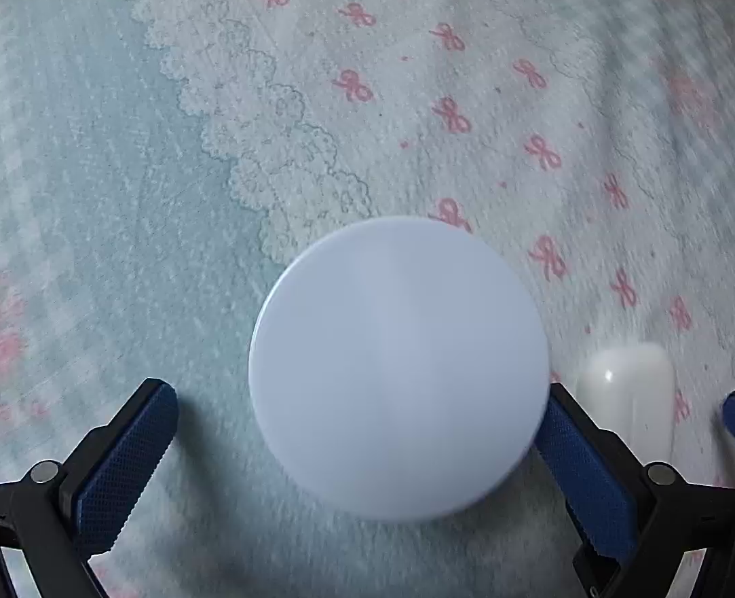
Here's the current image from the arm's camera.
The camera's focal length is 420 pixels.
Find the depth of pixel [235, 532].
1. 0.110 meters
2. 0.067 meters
1. 0.110 meters
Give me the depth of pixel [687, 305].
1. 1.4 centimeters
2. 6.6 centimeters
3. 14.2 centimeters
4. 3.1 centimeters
3. 14.2 centimeters
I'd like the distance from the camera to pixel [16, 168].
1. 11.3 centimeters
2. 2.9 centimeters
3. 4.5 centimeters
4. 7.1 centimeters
1. 11.3 centimeters
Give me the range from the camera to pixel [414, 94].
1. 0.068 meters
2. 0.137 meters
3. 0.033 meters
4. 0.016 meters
2. 0.137 meters
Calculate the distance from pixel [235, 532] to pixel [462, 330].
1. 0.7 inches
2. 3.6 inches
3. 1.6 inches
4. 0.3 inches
2. 3.6 inches
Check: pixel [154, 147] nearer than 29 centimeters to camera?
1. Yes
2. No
1. Yes
